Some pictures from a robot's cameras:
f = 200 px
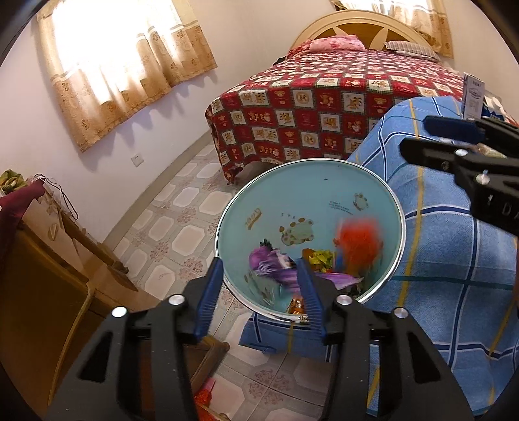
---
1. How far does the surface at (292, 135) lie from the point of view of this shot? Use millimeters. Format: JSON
{"estimate_mm": 863}
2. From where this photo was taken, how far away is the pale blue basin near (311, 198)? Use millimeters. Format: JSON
{"estimate_mm": 333}
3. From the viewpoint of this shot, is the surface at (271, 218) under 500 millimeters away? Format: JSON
{"estimate": true}
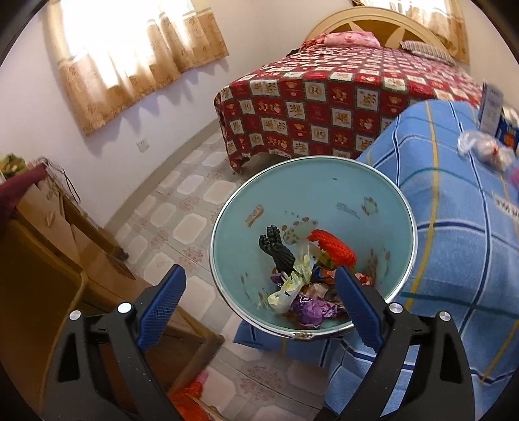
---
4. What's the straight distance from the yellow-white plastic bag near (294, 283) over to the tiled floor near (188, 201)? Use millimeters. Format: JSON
{"estimate_mm": 1142}
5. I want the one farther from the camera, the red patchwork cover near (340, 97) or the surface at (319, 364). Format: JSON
{"estimate": "red patchwork cover near (340, 97)"}
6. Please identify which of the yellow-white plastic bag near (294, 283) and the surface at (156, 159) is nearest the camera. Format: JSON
{"estimate": "yellow-white plastic bag near (294, 283)"}
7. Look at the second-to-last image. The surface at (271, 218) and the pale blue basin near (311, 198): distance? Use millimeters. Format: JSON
{"estimate_mm": 77}
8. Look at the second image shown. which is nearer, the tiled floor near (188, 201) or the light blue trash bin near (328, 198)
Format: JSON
{"estimate": "light blue trash bin"}
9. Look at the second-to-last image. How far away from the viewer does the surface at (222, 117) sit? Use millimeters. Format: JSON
{"estimate_mm": 953}
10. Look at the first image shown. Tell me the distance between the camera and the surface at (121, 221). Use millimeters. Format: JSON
{"estimate_mm": 1319}
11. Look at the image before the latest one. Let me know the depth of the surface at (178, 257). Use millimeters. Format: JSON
{"estimate_mm": 1051}
